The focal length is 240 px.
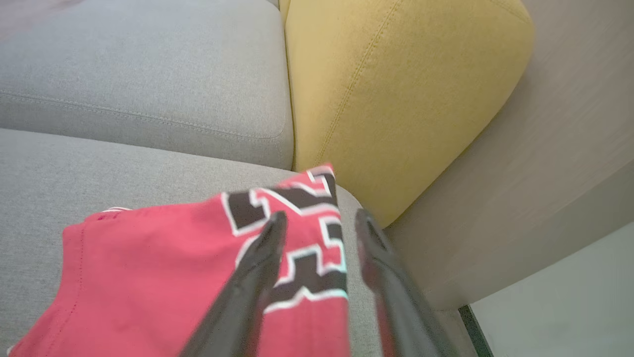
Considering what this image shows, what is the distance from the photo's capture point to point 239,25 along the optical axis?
0.752 m

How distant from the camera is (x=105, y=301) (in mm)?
160

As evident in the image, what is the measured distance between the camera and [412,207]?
639 millimetres

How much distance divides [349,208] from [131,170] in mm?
285

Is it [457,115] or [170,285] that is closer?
[170,285]

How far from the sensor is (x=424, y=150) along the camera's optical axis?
474 mm

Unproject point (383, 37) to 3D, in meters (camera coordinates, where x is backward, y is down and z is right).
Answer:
(-0.347, -0.231, 0.095)

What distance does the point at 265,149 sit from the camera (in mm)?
481

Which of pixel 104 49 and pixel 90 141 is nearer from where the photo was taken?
pixel 90 141

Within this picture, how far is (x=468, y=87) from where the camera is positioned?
0.387 meters

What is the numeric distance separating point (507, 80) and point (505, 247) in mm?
290

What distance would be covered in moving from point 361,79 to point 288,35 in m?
0.753

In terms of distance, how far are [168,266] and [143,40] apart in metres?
0.553

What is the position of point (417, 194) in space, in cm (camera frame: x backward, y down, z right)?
(-58.2, -1.0, 23.9)

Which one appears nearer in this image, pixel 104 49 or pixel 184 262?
pixel 184 262

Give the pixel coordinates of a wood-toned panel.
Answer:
(545,173)

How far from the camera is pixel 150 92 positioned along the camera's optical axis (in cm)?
40.9

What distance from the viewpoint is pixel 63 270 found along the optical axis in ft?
0.546
